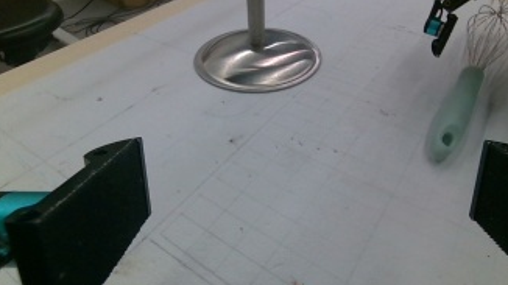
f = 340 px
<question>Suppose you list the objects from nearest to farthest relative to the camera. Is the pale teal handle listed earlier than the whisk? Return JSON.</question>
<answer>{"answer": "yes"}</answer>
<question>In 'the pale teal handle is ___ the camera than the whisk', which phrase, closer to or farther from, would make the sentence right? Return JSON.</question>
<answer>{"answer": "closer to"}</answer>
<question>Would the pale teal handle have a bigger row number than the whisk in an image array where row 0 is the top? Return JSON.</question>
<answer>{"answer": "yes"}</answer>
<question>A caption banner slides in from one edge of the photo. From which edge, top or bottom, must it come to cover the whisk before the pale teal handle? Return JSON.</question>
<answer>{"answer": "top"}</answer>
